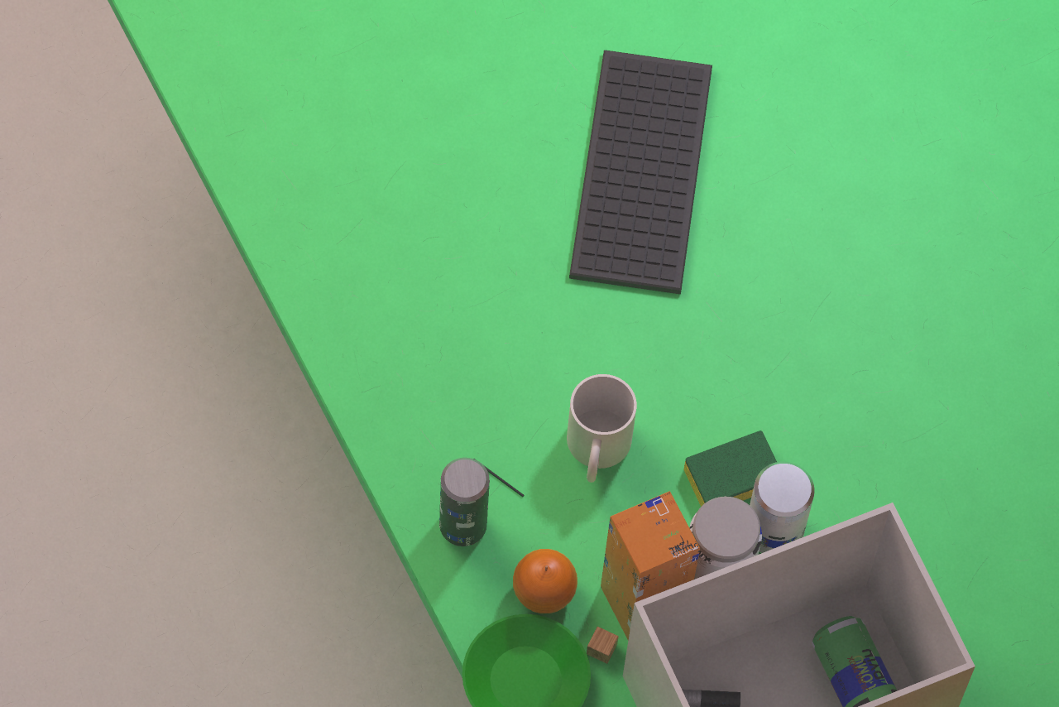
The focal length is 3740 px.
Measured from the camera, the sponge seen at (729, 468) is 4.19 m away.
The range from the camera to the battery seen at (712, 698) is 4.08 m.
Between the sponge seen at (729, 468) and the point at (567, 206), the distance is 0.39 m.
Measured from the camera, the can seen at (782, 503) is 4.07 m away.
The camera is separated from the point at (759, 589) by 4.02 m.
